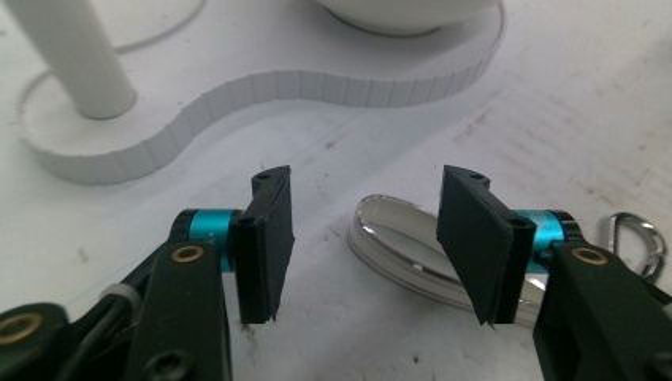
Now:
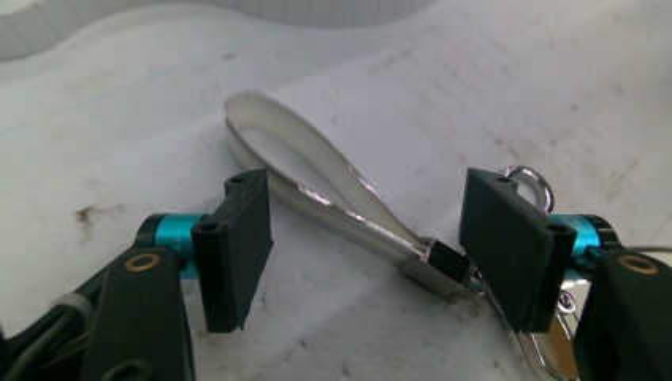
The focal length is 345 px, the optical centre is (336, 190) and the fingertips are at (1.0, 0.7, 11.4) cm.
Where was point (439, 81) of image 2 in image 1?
[518, 141]
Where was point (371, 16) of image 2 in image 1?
[443, 90]
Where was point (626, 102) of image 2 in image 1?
out of view
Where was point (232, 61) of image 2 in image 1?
[333, 148]
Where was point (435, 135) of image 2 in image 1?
[532, 194]
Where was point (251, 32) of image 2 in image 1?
[341, 119]
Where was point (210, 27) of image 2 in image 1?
[304, 120]
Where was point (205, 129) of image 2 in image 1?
[330, 219]
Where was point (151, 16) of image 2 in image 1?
[250, 117]
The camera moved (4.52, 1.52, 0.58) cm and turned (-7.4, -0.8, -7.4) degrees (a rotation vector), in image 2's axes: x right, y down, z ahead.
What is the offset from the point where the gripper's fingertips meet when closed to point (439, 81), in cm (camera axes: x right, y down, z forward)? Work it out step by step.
Same point in image 1: (518, 141)
Lens distortion: small
With the camera's turn undone = (518, 141) rotated by (7.4, 0.8, 7.4) degrees = (536, 119)
Disparity in x = 536 - 439 = 97 px
Pixels from centre = 536 - 336 = 200 px
Depth = (focal length · move right - pixels from centre · move ahead) / disparity = (345 · 4.52 - 200 · 0.58) / 97 = (1559.4 - 116) / 97 = 1443.4 / 97 = 14.9 cm
Right of the camera = (x - centre x) · depth / focal length = (439 - 336) · 14.9 / 345 = 4.4 cm
Down from the camera = (y - centre y) · depth / focal length = (81 - 190) · 14.9 / 345 = -4.7 cm
From the fingertips = (right, down, depth) - fingertips = (4.4, -4.7, 14.9) - (1.0, 0.7, 11.4) = (3.4, -5.4, 3.5) cm
Between the fingers? no
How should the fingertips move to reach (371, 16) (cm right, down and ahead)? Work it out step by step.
Same point in image 1: (443, 90)
Lens distortion: small
With the camera's turn undone = (443, 90) rotated by (7.4, 0.8, 7.4) degrees = (469, 55)
Disparity in x = 469 - 371 = 98 px
Pixels from centre = 469 - 336 = 133 px
Depth = (focal length · move right - pixels from centre · move ahead) / disparity = (345 · 4.52 - 133 · 0.58) / 98 = (1559.4 - 77.14) / 98 = 1482.26 / 98 = 15.1 cm
Right of the camera = (x - centre x) · depth / focal length = (371 - 336) · 15.1 / 345 = 1.5 cm
Down from the camera = (y - centre y) · depth / focal length = (16 - 190) · 15.1 / 345 = -7.6 cm
From the fingertips = (right, down, depth) - fingertips = (1.5, -7.6, 15.1) - (1.0, 0.7, 11.4) = (0.5, -8.3, 3.7) cm
Between the fingers? no
